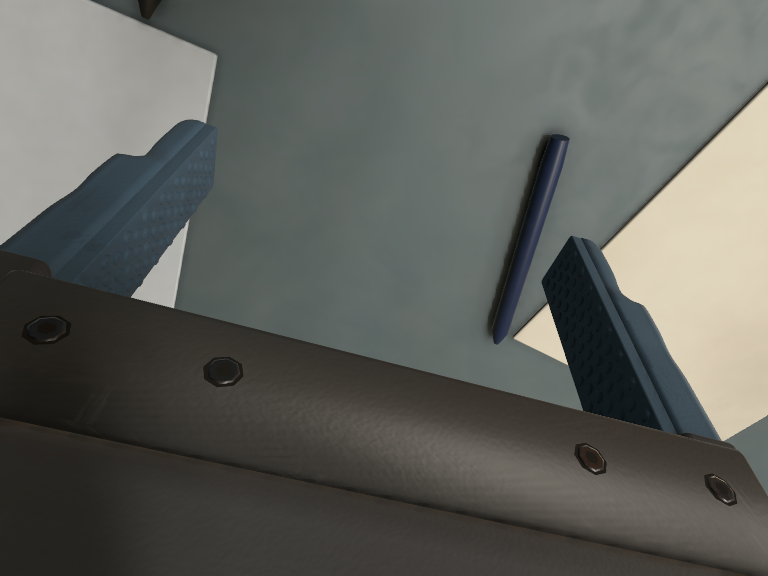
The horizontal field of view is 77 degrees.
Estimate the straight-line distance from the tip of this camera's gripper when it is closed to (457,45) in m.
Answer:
0.136

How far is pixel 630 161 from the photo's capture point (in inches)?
10.62

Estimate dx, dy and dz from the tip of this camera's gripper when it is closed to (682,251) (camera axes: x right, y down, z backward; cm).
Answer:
(18.3, 0.2, -14.8)

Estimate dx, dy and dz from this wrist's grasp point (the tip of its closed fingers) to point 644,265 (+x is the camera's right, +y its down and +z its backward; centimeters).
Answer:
(16.3, 1.0, -15.5)

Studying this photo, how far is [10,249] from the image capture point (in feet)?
0.263

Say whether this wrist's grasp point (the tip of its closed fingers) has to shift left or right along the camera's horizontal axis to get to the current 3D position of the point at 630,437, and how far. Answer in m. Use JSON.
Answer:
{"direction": "right", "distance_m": 0.034}

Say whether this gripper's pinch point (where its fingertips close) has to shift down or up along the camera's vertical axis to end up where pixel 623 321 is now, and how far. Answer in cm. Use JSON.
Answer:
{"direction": "down", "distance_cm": 3.3}

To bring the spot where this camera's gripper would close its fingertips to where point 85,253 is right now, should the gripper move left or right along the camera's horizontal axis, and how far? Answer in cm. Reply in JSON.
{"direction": "left", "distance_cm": 5.6}

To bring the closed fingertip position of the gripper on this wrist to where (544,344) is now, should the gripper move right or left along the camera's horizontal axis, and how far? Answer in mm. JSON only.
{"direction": "right", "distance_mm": 114}

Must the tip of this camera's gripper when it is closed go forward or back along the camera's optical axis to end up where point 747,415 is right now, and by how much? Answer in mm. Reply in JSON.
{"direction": "forward", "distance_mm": 232}

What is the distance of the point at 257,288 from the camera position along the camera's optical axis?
1.119 ft

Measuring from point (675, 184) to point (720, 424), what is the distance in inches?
9.21

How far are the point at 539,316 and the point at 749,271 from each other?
13.0cm

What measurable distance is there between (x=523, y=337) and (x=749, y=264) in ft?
0.478

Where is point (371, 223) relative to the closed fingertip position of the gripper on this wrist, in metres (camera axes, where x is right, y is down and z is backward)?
(-0.011, -0.017, -0.153)

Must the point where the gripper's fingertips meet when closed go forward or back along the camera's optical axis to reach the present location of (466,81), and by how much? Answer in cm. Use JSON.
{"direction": "forward", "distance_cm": 9.9}

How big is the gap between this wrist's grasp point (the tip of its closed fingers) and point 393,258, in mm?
168

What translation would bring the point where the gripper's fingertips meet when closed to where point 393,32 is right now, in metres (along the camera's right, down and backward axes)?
(0.002, -0.103, -0.088)

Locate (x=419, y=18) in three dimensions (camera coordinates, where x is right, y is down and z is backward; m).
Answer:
(0.017, -0.132, -0.234)

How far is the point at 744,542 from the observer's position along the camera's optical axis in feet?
0.206
